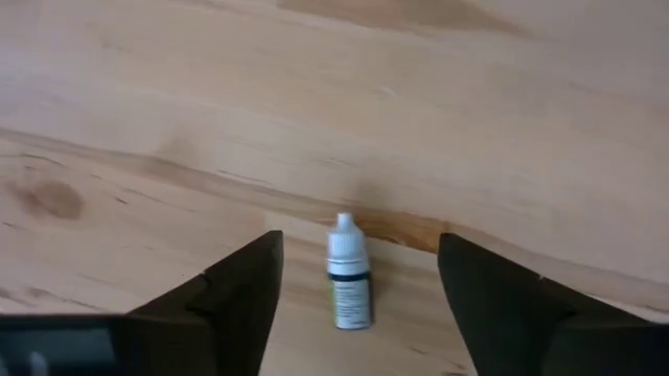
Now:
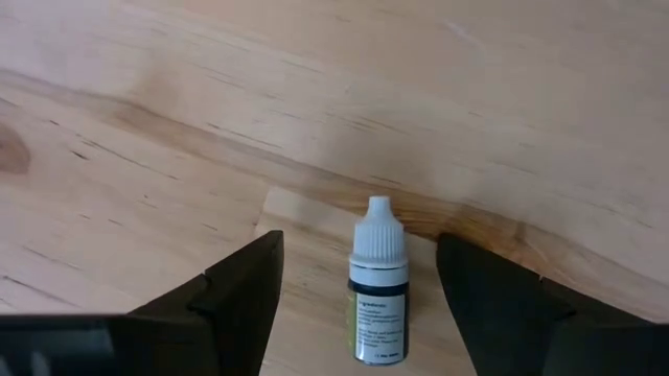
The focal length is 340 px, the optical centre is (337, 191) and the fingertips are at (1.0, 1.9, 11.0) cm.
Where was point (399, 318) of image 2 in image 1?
[365, 296]
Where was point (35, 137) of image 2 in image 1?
[84, 189]
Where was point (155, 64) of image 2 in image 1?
[176, 130]
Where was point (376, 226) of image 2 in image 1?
[343, 233]
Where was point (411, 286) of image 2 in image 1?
[373, 274]
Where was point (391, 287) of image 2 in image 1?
[357, 275]
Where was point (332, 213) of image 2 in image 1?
[311, 227]
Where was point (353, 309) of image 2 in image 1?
[332, 293]
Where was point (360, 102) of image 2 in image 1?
[325, 148]
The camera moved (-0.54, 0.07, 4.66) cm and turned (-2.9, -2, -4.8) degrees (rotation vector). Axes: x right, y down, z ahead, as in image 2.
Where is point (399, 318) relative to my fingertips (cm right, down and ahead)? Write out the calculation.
Same point in image 1: (365, 296)
Lens distortion: small
Corrected for the turn = (365, 296) rotated by (2.9, 2, 4.8) degrees = (368, 280)
Shift in y = 280 - 318 = -38 px
Pixels from centre = 280 - 191 = 89 px
Depth = (focal length * move down - pixels from centre * move ahead) / shift = (340 * 0.07 - 89 * 4.66) / (-38) = (23.8 - 414.74) / (-38) = -390.94 / (-38) = 10.3 cm
Right of the camera = (x - centre x) * depth / focal length = (399 - 337) * 10.3 / 340 = 1.9 cm
Down from the camera = (y - centre y) * depth / focal length = (318 - 191) * 10.3 / 340 = 3.8 cm
From the fingertips = (right, down, depth) - fingertips = (1.9, 3.8, 10.3) - (1.0, 1.9, 11.0) = (0.9, 1.9, -0.7) cm
Between the fingers? maybe
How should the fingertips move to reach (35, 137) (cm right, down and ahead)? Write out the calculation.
Same point in image 1: (84, 189)
Lens distortion: small
Corrected for the turn = (84, 189) rotated by (2.9, 2, 4.8) degrees = (103, 152)
Shift in x = 103 - 35 = 68 px
Pixels from centre = 103 - 337 = -234 px
Depth = (focal length * move right - pixels from centre * move ahead) / shift = (340 * (-0.54) - (-234) * 4.66) / 68 = (-183.6 - (-1090.44)) / 68 = 906.84 / 68 = 13.3 cm
Right of the camera ~ -12.0 cm
Down from the camera ~ -2.2 cm
From the fingertips = (right, down, depth) - fingertips = (-12.0, -2.2, 13.3) - (1.0, 1.9, 11.0) = (-13.0, -4.1, 2.3) cm
Between the fingers? no
